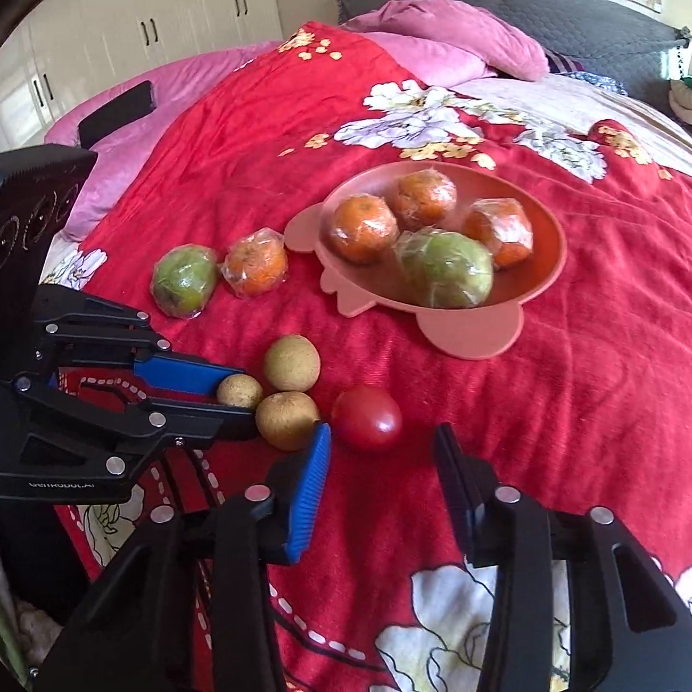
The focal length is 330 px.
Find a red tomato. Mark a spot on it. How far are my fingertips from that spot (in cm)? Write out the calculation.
Where the fingertips would meet: pixel (383, 441), depth ≈ 12.9 cm
Red tomato: pixel (365, 414), depth ≈ 12.3 cm
Ahead = object depth − fingertip depth = 12.3 − 12.9 = -0.6 cm
Right of the fingertips ≈ -0.7 cm
Down from the fingertips ≈ -1.2 cm
Total distance = √(ahead² + right² + down²) = √((-0.6)² + (-0.7)² + (-1.2)²) = 1.5 cm
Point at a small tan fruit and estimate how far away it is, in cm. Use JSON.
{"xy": [286, 417], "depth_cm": 12.7}
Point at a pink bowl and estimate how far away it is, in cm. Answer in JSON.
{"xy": [481, 332], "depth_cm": 13.6}
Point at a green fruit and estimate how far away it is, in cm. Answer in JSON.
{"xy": [186, 272], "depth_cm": 16.9}
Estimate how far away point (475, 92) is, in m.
0.486
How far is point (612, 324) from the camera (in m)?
0.137
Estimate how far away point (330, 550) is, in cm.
10.6
